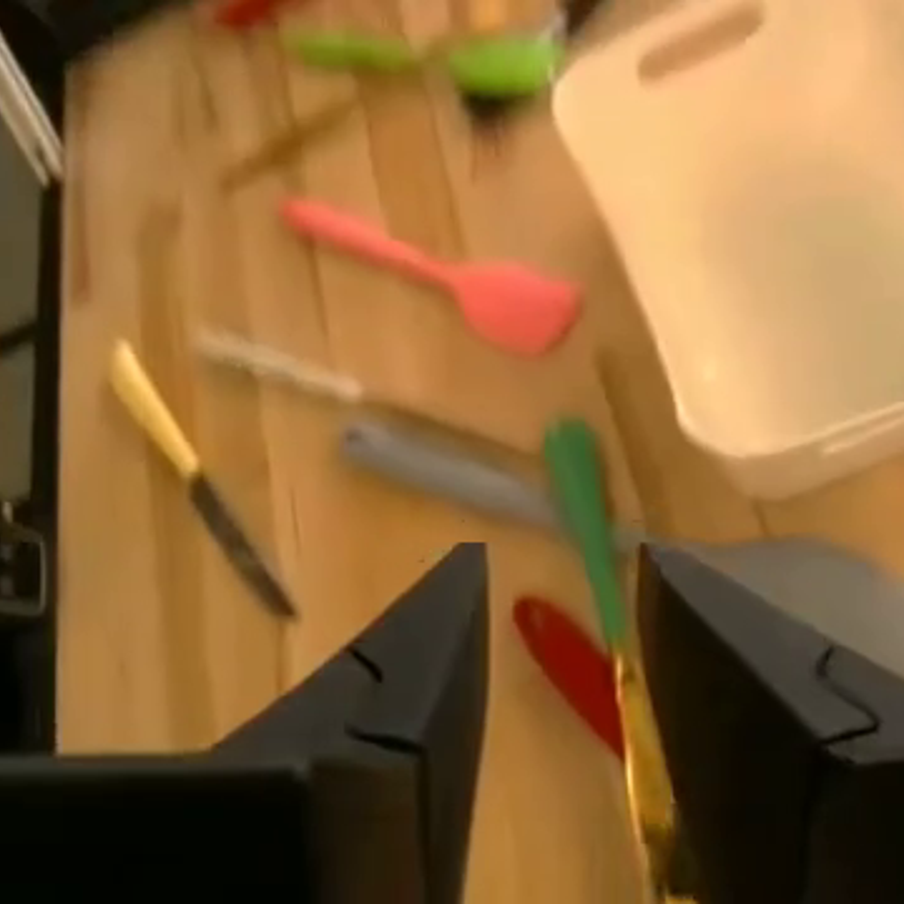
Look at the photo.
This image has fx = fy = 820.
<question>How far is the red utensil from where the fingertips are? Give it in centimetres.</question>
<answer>23.3 cm</answer>
